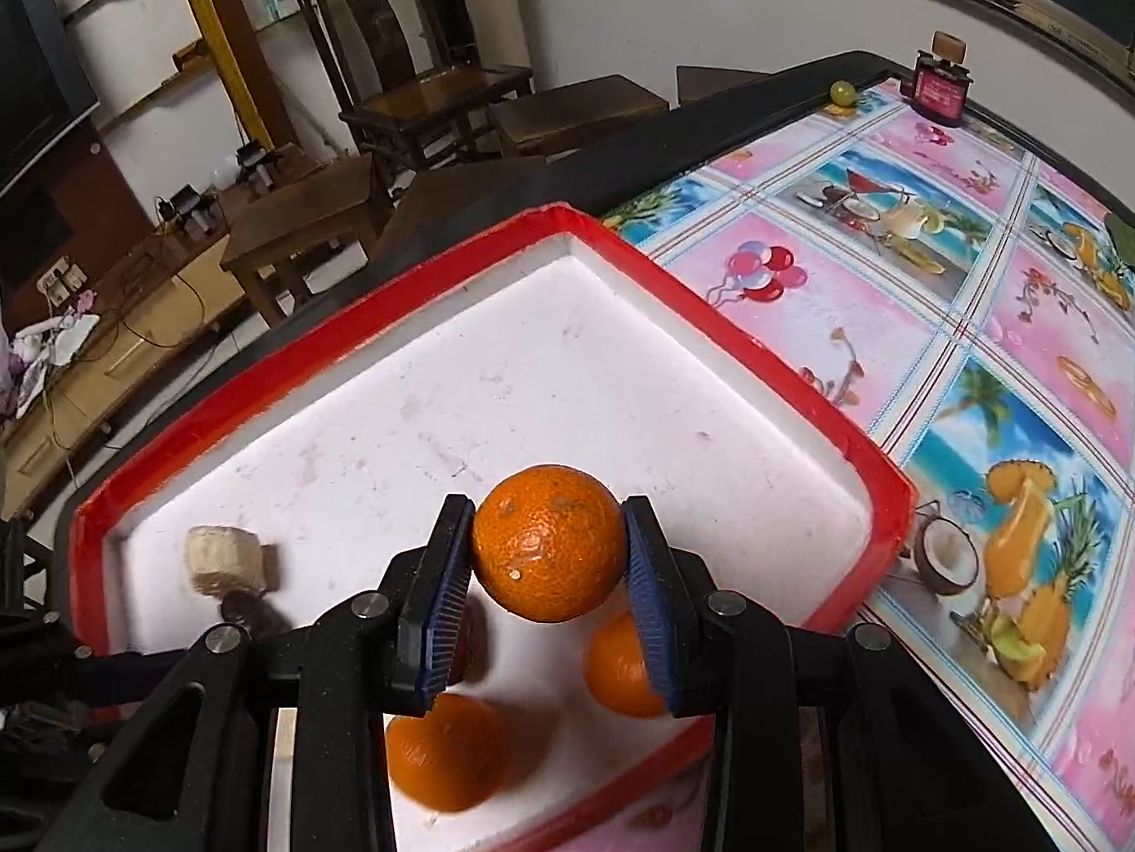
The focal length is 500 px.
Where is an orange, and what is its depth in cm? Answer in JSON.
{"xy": [548, 541], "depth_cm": 10.0}
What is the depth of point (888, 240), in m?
0.232
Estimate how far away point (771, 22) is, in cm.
98.7
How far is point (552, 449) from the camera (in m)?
0.185
